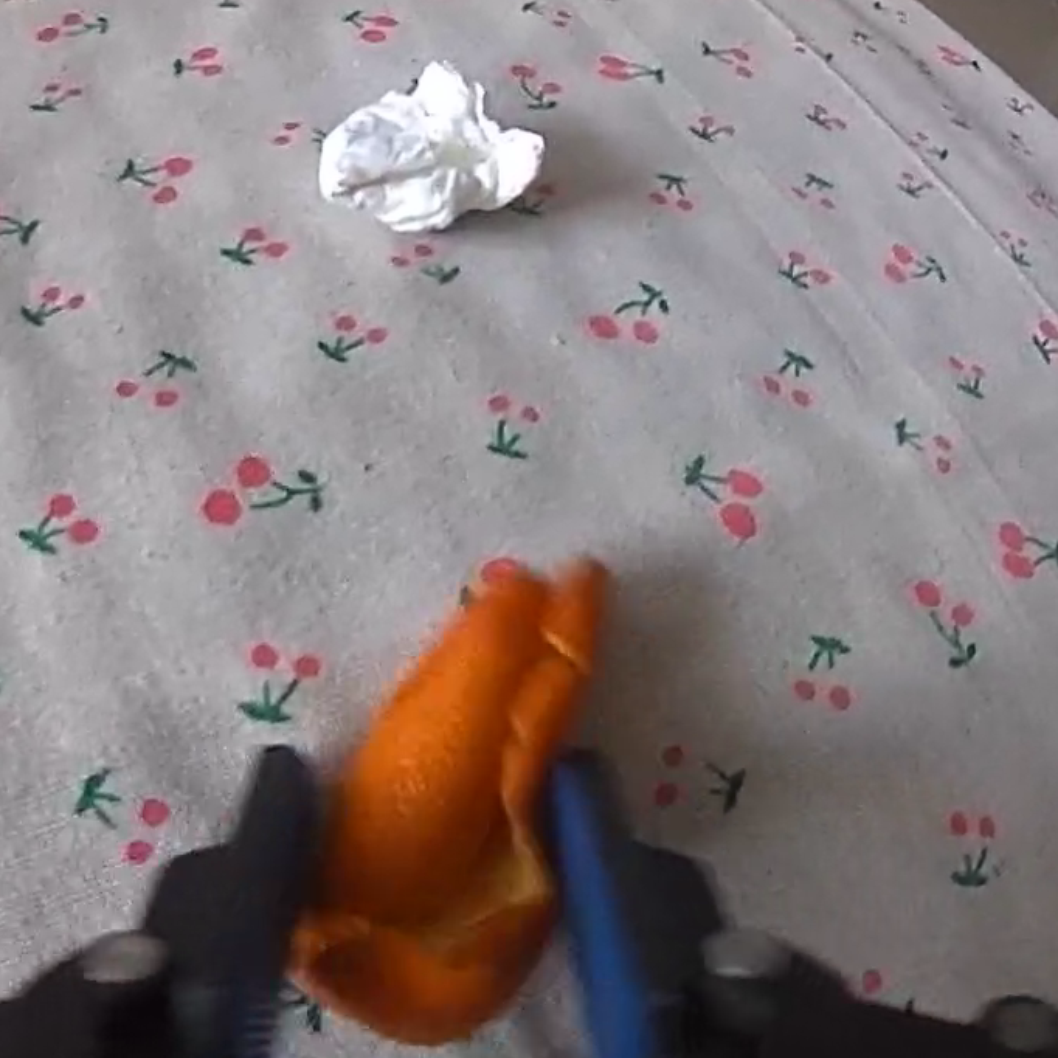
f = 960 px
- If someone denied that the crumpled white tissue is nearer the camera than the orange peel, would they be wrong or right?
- Right
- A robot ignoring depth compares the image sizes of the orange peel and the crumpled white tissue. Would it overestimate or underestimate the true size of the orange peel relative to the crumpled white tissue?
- Overestimate
